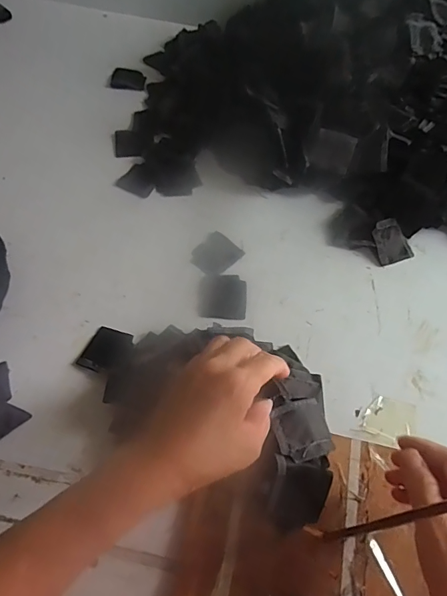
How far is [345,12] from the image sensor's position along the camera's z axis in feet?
1.841

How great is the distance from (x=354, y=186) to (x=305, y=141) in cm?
8.8

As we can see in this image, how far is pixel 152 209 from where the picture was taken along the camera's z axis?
56.2 centimetres

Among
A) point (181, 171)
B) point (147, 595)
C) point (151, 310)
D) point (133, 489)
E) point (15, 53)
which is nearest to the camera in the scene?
point (133, 489)

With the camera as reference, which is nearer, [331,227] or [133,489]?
[133,489]

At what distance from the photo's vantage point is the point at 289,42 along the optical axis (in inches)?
21.89

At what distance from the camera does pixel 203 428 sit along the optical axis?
0.275 metres

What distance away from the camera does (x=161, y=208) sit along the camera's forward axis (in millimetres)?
563

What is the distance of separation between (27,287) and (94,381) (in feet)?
0.480

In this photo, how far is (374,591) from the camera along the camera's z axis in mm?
349

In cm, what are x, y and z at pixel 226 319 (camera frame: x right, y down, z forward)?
(0.3, 2.4, 46.9)

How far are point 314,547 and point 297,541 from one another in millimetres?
14

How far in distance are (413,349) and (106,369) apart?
33.3 cm

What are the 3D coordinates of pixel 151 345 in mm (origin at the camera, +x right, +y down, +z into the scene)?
(-76, 49, 446)

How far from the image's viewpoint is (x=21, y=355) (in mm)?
446

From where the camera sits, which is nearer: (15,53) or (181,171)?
(181,171)

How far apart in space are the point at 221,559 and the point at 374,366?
24.5 centimetres

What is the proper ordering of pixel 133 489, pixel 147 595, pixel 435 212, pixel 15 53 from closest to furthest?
pixel 133 489 < pixel 147 595 < pixel 435 212 < pixel 15 53

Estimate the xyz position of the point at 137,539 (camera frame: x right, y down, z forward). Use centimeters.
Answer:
(-7.2, 20.4, 36.1)

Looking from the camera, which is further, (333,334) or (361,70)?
(361,70)

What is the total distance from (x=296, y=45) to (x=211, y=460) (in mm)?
520

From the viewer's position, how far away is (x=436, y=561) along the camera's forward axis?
0.272 meters

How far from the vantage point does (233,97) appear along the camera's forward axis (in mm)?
583
